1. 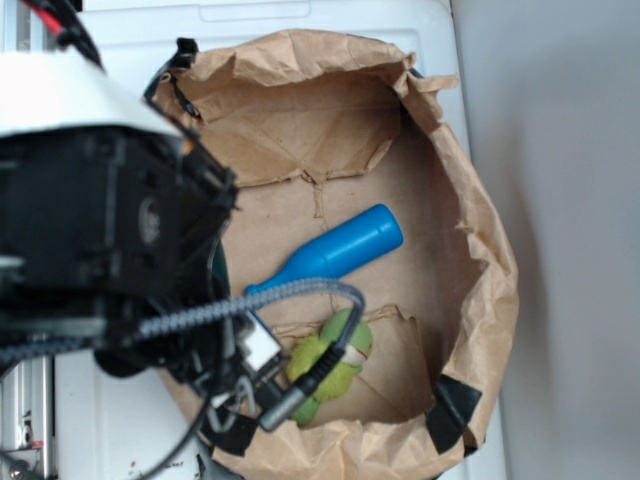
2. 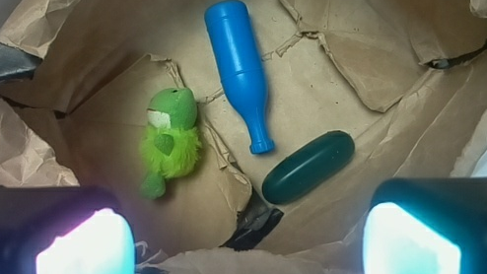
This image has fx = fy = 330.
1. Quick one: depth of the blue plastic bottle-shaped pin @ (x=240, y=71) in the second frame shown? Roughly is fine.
226 millimetres.
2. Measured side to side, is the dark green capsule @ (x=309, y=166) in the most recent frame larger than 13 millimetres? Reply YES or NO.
YES.
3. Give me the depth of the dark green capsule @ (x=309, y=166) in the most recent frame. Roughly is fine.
221 millimetres.
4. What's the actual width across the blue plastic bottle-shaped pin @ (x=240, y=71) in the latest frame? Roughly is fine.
31 millimetres.
